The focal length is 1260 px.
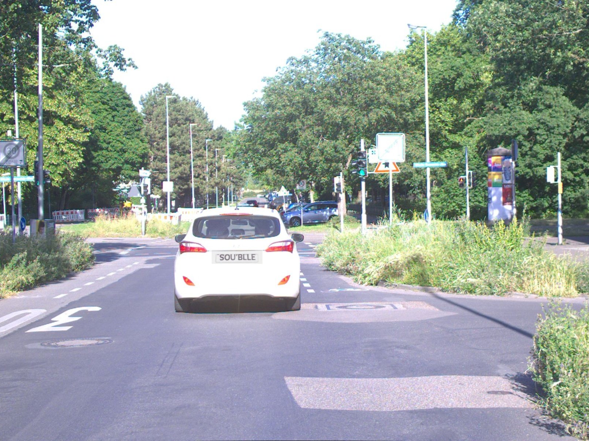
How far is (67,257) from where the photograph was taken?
28509 millimetres

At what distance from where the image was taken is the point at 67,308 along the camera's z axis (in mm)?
19505

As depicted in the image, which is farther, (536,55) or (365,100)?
(365,100)

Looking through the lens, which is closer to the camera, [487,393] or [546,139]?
[487,393]

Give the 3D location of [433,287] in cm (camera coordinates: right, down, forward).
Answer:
(240, 115, 2171)

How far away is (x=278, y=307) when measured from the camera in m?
18.7

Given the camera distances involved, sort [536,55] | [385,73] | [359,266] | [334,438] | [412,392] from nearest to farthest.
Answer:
[334,438]
[412,392]
[359,266]
[536,55]
[385,73]

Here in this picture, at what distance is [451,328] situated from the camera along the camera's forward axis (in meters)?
15.4

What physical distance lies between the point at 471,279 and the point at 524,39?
23933 mm

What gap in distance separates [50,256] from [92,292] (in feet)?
7.22

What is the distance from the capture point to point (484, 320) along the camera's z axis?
16.2 metres

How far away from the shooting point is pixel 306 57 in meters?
76.0

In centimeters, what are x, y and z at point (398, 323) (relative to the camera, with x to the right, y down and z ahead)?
(133, 131, 1606)

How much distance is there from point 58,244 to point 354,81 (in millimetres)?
47813

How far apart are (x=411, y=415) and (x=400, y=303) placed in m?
10.4

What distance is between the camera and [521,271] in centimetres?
2074

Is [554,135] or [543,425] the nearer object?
[543,425]

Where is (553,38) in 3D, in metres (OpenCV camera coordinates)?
(8.99, -6.30, 43.88)

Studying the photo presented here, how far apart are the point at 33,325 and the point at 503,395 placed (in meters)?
8.61

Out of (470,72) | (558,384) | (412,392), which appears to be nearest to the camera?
(558,384)

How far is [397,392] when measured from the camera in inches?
392

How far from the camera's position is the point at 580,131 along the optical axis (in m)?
73.1

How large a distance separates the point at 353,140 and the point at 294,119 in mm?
4171
